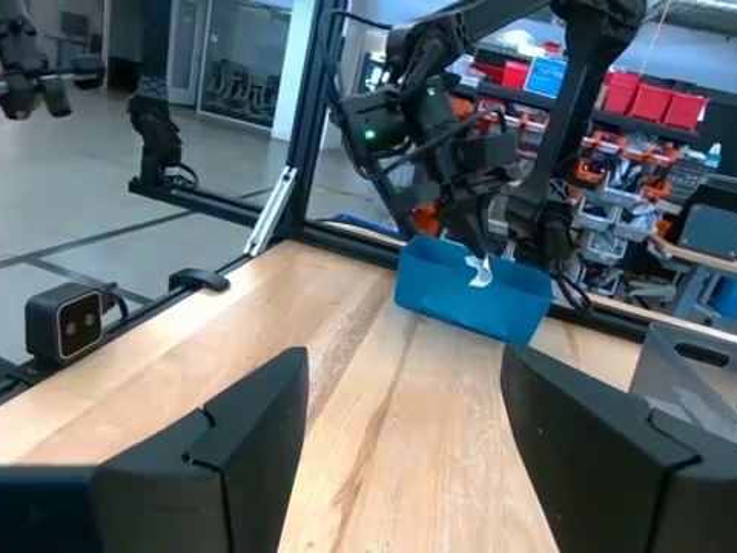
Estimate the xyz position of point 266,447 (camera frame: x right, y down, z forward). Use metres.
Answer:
(-0.015, 0.026, 0.074)

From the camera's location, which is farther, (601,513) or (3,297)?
(3,297)

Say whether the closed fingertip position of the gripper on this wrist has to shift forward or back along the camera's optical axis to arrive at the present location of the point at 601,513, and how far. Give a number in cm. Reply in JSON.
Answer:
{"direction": "back", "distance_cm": 3.9}

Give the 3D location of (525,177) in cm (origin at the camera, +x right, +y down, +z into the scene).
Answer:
(21.3, -13.4, 67.9)

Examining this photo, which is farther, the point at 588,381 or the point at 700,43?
the point at 700,43

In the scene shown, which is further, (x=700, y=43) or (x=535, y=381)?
(x=700, y=43)

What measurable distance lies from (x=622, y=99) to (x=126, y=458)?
2.253 meters

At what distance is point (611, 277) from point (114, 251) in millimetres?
2365

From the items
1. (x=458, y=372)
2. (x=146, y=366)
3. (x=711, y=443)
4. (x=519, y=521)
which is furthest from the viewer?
(x=458, y=372)

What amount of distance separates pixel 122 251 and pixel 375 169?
233.2cm

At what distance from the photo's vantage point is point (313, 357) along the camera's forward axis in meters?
0.459

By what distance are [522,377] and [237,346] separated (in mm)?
382

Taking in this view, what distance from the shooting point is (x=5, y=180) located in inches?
122.03

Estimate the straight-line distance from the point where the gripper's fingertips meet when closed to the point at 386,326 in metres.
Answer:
0.447

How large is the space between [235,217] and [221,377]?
43.2 centimetres

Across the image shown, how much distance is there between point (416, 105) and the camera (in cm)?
55.6

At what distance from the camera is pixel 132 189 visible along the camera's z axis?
79.1 centimetres

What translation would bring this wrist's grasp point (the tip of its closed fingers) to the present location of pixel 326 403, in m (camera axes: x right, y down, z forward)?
(-0.042, 0.082, 0.288)

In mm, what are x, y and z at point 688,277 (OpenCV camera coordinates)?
(1450, 3, 2275)

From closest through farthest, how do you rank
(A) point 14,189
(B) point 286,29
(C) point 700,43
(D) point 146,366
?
(D) point 146,366, (A) point 14,189, (C) point 700,43, (B) point 286,29

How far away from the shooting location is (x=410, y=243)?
25.71 inches

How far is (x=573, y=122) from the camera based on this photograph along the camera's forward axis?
644 millimetres

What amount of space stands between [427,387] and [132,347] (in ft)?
0.841

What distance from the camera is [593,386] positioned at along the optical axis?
0.083 meters

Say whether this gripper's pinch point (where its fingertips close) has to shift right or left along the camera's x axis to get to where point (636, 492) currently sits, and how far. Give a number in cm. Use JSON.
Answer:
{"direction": "right", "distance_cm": 2.6}

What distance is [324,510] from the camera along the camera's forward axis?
296mm

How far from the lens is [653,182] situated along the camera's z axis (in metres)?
2.037
